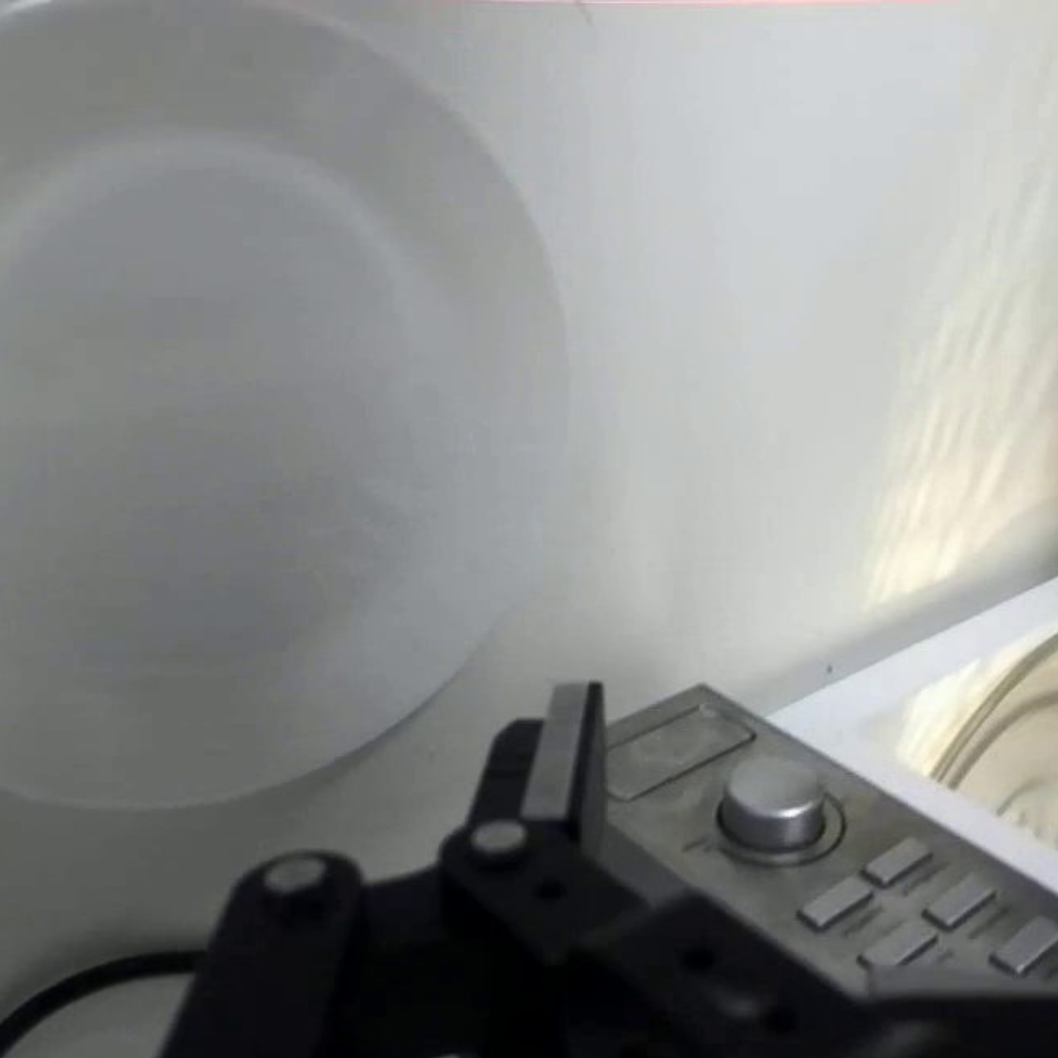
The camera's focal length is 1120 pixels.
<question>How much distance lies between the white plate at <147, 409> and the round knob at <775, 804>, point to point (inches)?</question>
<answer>7.8</answer>
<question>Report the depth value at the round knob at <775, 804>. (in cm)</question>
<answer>33.1</answer>
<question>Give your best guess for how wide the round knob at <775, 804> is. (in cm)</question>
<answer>3.1</answer>
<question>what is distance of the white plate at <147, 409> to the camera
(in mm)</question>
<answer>261</answer>
